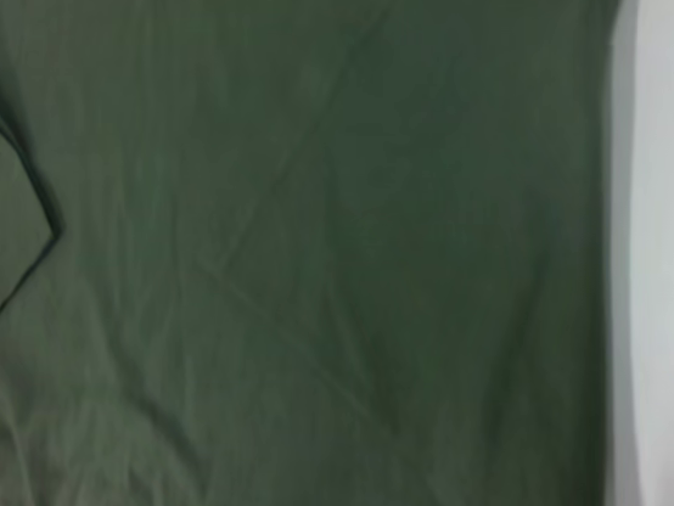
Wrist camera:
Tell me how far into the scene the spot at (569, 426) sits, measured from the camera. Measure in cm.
22 centimeters from the camera.
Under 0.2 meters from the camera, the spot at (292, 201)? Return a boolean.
false
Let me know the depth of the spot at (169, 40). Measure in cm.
It's roughly 36 centimeters from the lens.
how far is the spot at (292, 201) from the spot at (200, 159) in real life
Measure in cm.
Approximately 6 centimeters.
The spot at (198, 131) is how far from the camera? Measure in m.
The camera is 0.34 meters from the spot at (198, 131).
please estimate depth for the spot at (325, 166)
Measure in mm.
It's about 290 millimeters away.
